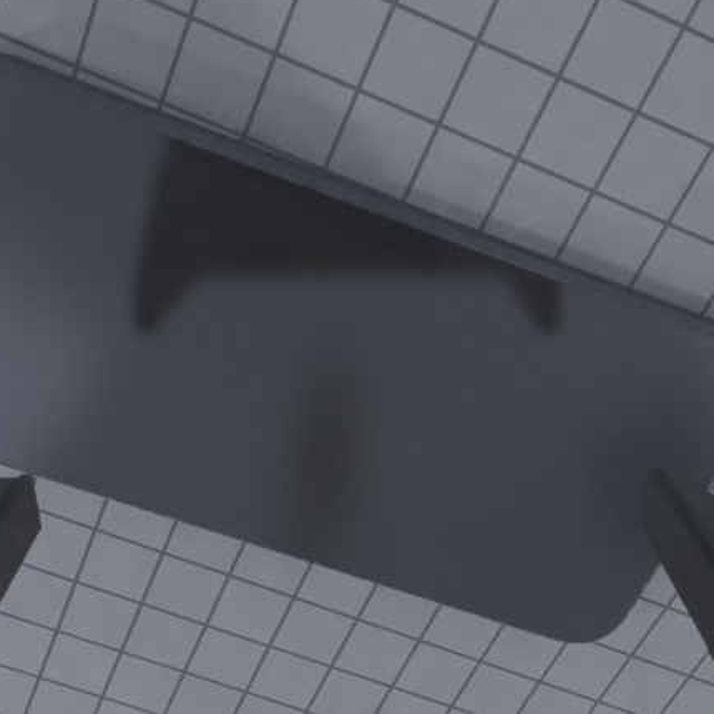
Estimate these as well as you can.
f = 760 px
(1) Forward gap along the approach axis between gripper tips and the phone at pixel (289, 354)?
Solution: around 1.3 inches
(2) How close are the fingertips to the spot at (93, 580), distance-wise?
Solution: around 3.3 inches
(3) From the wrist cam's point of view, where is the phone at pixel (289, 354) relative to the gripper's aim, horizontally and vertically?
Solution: left 0.4 inches, up 0.3 inches
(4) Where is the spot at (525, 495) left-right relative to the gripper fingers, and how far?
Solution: right 1.4 inches
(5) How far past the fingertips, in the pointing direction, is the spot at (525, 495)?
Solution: around 1.2 inches
